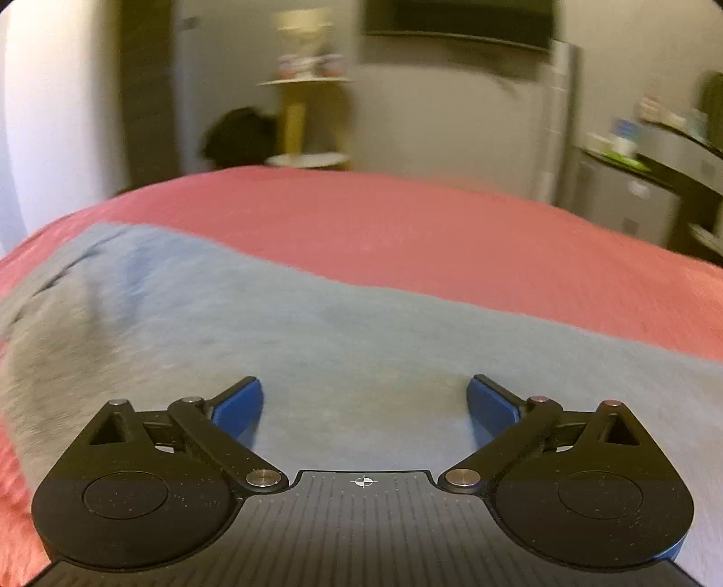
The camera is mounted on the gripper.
<question>Compare point (x=241, y=91) with the red bedspread near (x=452, y=235): which one is closer to the camera?</question>
<answer>the red bedspread near (x=452, y=235)</answer>
<question>Which is further off, point (x=600, y=102) or the grey pants near (x=281, y=325)?</question>
<answer>point (x=600, y=102)</answer>
<question>If you measured from the camera, would the white fridge near (x=626, y=197) or the dark bag near (x=239, y=140) be closer?</question>
<answer>the white fridge</answer>
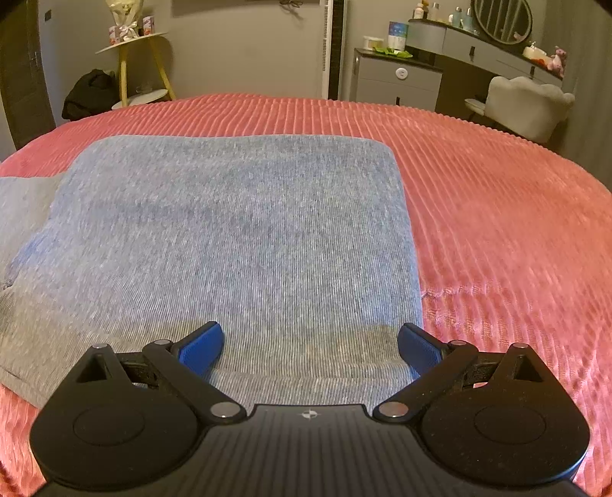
<question>Compare the dark bag near (x=91, y=94) with the red ribbed bedspread near (x=497, y=214): which one is closer to the camera?</question>
<answer>the red ribbed bedspread</answer>
<question>Which is further off, point (x=524, y=250) or the yellow side table near (x=123, y=75)?</question>
<answer>the yellow side table near (x=123, y=75)</answer>
<question>If you measured from the camera, would point (x=342, y=316) or the grey dresser near (x=397, y=78) be closer?</question>
<answer>point (x=342, y=316)</answer>
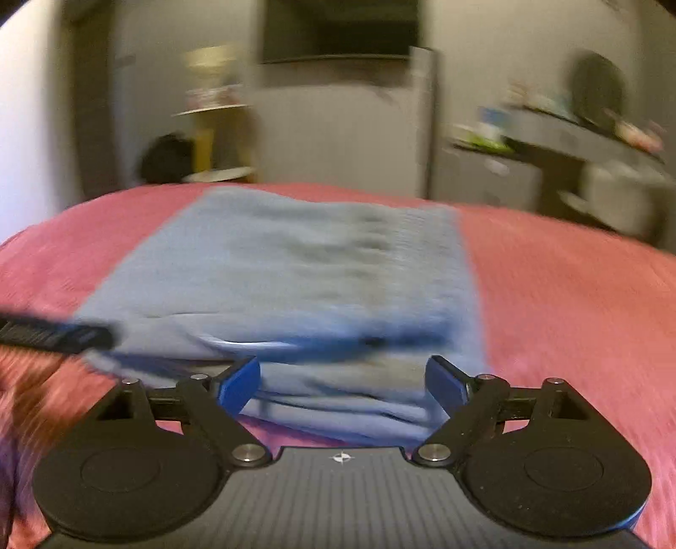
<question>Compare point (x=314, y=55) with the bedspread near (x=570, y=296): which one is closer to the camera?</question>
<answer>the bedspread near (x=570, y=296)</answer>
<question>Which is further off, point (x=465, y=231) or point (x=475, y=158)?</question>
<answer>point (x=475, y=158)</answer>
<question>If you measured from the camera, would point (x=152, y=93) or point (x=269, y=429) be closer?</question>
<answer>point (x=269, y=429)</answer>
